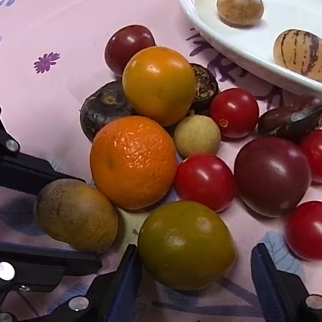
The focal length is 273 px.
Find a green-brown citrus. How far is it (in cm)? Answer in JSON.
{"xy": [185, 244], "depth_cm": 10.2}
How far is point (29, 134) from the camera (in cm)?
16.2
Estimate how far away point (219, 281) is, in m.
0.128
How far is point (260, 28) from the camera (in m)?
0.217
